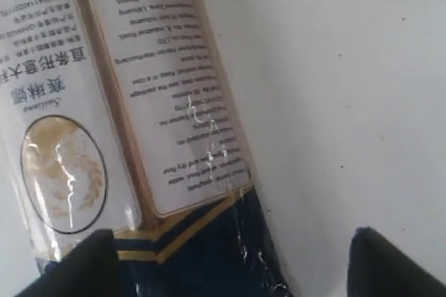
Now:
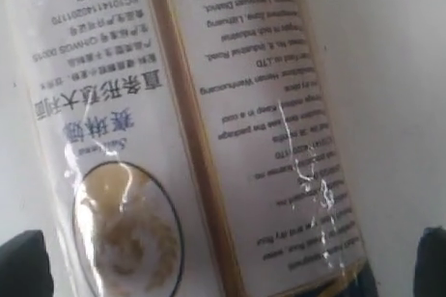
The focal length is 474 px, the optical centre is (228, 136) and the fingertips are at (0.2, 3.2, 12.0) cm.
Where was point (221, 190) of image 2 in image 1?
[134, 134]
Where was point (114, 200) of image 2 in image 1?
[52, 144]
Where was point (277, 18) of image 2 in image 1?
[174, 9]
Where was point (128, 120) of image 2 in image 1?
[61, 84]
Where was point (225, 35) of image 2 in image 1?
[133, 20]
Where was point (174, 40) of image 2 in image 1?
[94, 24]
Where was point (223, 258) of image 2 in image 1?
[138, 184]
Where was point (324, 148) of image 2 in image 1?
[215, 104]
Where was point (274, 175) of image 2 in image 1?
[174, 122]
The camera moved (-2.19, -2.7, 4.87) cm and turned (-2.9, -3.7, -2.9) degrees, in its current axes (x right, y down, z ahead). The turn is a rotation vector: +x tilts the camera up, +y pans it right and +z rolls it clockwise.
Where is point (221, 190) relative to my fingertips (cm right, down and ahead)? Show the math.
Match in image 1: (134, 134)
Lens distortion: small
With the camera's turn undone = (134, 134) rotated by (2.9, 3.7, 2.9) degrees = (166, 106)
Parallax in y = 106 − 190 = -84 px
Pixels from centre = 106 − 136 = -30 px
Depth = (focal length × move down − pixels from centre × move ahead) / parallax = (474 × (-2.7) − (-30) × 4.87) / (-84) = (-1279.8 − (-146.1)) / (-84) = -1133.7 / (-84) = 13.5 cm
Right of the camera = (x − centre x) × depth / focal length = (221 − 228) × 13.5 / 474 = -0.2 cm
Down from the camera = (y − centre y) × depth / focal length = (190 − 136) × 13.5 / 474 = 1.5 cm
Offset = (right, down, depth) − fingertips = (-0.2, 1.5, 13.5) − (0.2, 3.2, 12.0) = (-0.4, -1.7, 1.5) cm
Between the fingers? no
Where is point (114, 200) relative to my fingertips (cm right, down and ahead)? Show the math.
Match in image 1: (52, 144)
Lens distortion: small
With the camera's turn undone = (52, 144) rotated by (2.9, 3.7, 2.9) degrees = (86, 112)
Parallax in y = 112 − 200 = -88 px
Pixels from centre = 112 − 136 = -24 px
Depth = (focal length × move down − pixels from centre × move ahead) / parallax = (474 × (-2.7) − (-24) × 4.87) / (-88) = (-1279.8 − (-116.88)) / (-88) = -1162.92 / (-88) = 13.2 cm
Right of the camera = (x − centre x) × depth / focal length = (114 − 228) × 13.2 / 474 = -3.2 cm
Down from the camera = (y − centre y) × depth / focal length = (200 − 136) × 13.2 / 474 = 1.8 cm
Offset = (right, down, depth) − fingertips = (-3.2, 1.8, 13.2) − (0.2, 3.2, 12.0) = (-3.4, -1.4, 1.2) cm
Between the fingers? no
